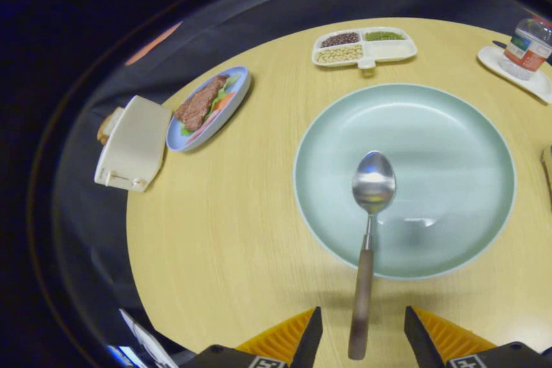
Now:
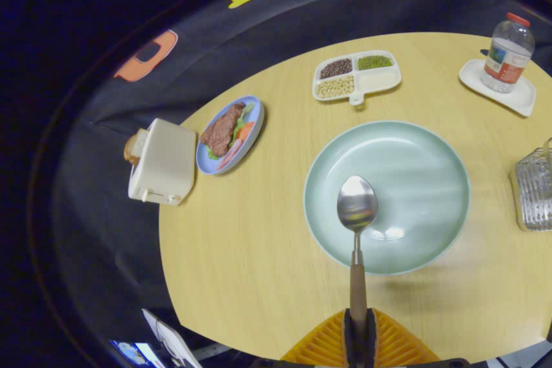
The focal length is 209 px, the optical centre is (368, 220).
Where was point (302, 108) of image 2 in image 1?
[297, 75]
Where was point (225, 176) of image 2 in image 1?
[195, 153]
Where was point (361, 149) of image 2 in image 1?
[373, 114]
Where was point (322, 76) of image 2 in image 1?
[323, 45]
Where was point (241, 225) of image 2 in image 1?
[210, 212]
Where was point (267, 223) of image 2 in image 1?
[242, 207]
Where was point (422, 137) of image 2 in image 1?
[450, 105]
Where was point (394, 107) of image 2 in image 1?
[409, 76]
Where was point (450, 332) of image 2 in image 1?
hidden
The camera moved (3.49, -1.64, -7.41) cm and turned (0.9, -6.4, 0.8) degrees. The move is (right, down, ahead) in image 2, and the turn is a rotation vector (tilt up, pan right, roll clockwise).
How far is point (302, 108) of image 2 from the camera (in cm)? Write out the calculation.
Match in image 1: (297, 75)
Lens distortion: too large to triangulate
Depth by eye ≈ 32.1 cm
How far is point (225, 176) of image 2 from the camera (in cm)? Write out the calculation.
Match in image 1: (195, 153)
Lens distortion: too large to triangulate
Depth by eye ≈ 34.7 cm
